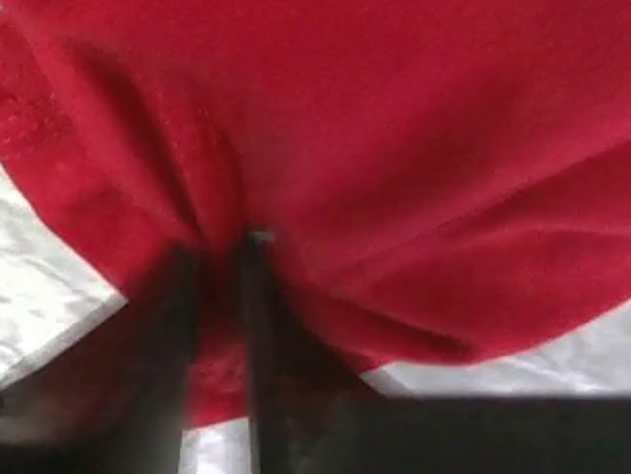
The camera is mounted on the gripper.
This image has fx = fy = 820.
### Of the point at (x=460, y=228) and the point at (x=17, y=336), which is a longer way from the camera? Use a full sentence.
Of the point at (x=460, y=228) and the point at (x=17, y=336), the camera is farther from the point at (x=17, y=336).

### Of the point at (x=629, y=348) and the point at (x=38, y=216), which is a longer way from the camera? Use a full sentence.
Of the point at (x=629, y=348) and the point at (x=38, y=216), the camera is farther from the point at (x=629, y=348).

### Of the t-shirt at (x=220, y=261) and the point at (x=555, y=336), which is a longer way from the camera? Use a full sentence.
Of the t-shirt at (x=220, y=261) and the point at (x=555, y=336), the camera is farther from the point at (x=555, y=336).

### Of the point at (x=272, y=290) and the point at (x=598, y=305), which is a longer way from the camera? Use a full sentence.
Of the point at (x=272, y=290) and the point at (x=598, y=305), the camera is farther from the point at (x=598, y=305).

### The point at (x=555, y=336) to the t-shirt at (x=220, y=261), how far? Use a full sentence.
The t-shirt at (x=220, y=261) lies at a distance from the point at (x=555, y=336) of about 6.8 cm.

